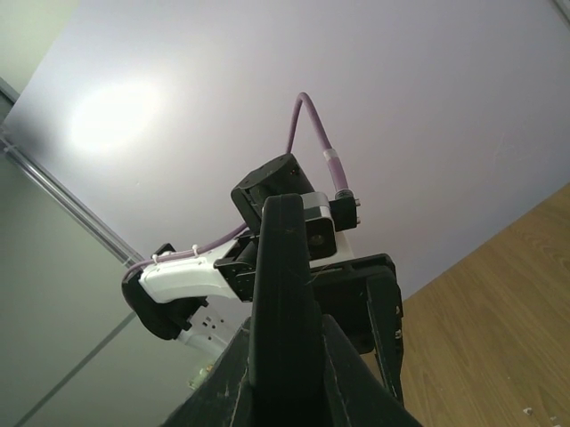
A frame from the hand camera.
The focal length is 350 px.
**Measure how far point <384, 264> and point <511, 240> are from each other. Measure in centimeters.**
53.7

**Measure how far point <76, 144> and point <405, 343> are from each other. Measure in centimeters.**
83.9

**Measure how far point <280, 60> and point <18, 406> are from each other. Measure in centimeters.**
132.1

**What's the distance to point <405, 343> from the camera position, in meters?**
0.662

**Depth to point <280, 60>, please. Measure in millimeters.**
703

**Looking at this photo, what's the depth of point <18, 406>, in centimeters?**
110.9

